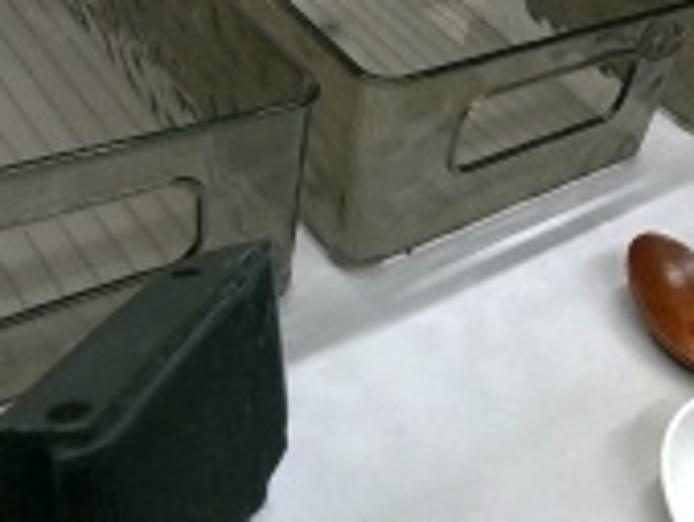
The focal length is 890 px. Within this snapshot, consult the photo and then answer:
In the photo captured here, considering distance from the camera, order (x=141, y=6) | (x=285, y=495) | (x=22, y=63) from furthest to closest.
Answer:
(x=22, y=63)
(x=141, y=6)
(x=285, y=495)

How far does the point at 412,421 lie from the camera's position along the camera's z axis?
0.261 metres

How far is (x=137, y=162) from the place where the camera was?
220 millimetres

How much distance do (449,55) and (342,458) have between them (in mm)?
211

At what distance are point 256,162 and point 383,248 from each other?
69 mm

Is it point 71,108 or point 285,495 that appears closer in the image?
point 285,495

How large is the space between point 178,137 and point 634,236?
7.11 inches

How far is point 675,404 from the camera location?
10.66 inches

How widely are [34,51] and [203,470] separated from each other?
0.313 metres

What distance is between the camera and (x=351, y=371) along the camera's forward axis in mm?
271

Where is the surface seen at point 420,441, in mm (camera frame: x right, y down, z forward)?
(22, 51, 256)

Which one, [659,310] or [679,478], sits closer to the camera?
[679,478]

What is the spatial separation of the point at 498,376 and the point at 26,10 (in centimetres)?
24.5

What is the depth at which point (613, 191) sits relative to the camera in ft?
1.125

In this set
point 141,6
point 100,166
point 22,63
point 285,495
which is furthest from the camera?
point 22,63

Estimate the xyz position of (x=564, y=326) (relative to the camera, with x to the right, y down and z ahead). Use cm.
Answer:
(7.2, 2.2, 29.0)

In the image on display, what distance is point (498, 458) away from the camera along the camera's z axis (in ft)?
0.831

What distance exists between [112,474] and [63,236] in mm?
240

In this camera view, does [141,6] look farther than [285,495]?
Yes

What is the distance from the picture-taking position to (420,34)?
40.6 centimetres

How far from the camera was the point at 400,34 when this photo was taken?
40.4 centimetres

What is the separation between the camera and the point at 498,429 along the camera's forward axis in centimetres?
26.0

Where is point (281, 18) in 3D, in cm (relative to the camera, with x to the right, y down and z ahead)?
(-1.8, -7.0, 26.6)
